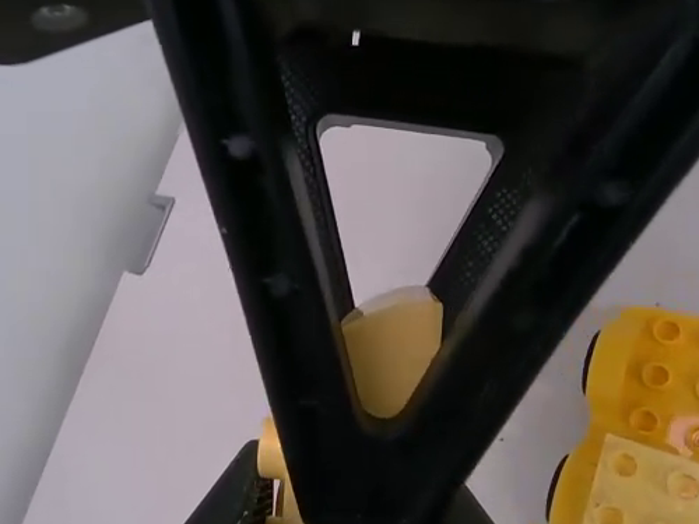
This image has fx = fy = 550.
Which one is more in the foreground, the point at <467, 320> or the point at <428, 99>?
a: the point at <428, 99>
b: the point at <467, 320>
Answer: b
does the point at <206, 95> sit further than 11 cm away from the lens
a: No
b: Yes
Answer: a
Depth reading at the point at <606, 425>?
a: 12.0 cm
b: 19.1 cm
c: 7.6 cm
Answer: b
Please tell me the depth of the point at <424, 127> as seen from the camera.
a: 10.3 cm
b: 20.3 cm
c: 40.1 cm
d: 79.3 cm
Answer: a
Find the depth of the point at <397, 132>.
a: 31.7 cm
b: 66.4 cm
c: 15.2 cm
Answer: a
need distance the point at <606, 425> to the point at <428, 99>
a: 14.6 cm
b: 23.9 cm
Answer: a
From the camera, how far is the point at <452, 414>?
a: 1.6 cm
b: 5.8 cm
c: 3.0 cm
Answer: b
